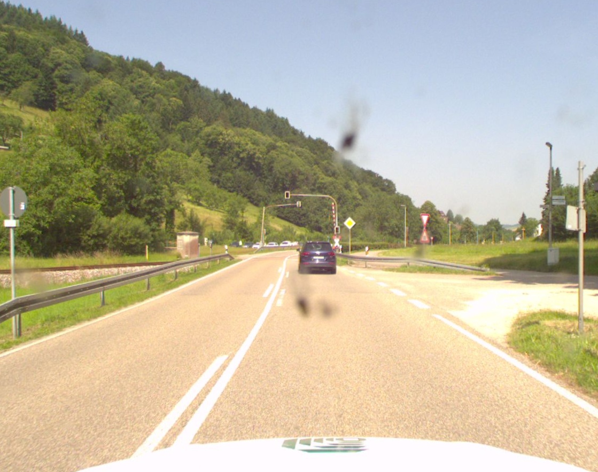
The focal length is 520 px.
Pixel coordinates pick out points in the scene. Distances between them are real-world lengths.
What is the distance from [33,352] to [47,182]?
47.1 m

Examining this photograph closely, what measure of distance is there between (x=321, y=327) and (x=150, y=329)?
3.10 metres

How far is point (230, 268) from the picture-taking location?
29627mm

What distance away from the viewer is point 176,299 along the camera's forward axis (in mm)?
14767

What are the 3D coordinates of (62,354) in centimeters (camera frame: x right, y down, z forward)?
(-339, 169, 758)

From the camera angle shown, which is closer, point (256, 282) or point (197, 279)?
point (256, 282)

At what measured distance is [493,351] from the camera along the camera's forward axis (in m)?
7.04

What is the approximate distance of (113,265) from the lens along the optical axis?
114 feet

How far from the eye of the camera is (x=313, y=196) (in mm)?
48929

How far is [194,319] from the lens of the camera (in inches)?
422

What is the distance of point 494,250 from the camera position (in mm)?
35827

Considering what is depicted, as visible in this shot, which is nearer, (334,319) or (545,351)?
(545,351)

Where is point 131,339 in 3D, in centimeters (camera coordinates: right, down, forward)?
(-275, 169, 862)

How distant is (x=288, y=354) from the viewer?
7.17 m

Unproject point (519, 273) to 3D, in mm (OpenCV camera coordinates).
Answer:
(10447, 1774, 24151)

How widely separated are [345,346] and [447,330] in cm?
236

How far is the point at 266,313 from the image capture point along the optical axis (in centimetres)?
1135

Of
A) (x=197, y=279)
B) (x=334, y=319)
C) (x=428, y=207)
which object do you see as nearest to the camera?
(x=334, y=319)

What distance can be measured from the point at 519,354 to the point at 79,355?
6.11 m

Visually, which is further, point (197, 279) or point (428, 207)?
point (428, 207)

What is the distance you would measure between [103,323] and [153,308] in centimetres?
235

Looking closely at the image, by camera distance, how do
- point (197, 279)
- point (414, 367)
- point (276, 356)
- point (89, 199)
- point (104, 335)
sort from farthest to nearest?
point (89, 199) > point (197, 279) > point (104, 335) > point (276, 356) > point (414, 367)

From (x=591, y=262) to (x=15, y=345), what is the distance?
2328cm
